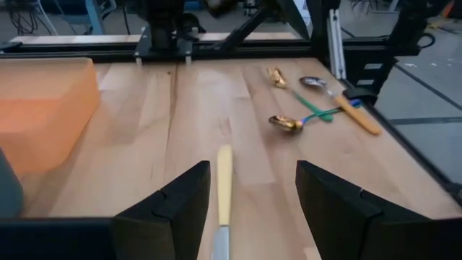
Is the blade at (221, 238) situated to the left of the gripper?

Yes.

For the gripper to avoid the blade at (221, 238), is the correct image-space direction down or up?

Up.

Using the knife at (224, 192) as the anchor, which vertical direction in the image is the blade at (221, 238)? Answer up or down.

Down.

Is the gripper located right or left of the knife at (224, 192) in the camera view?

Right.

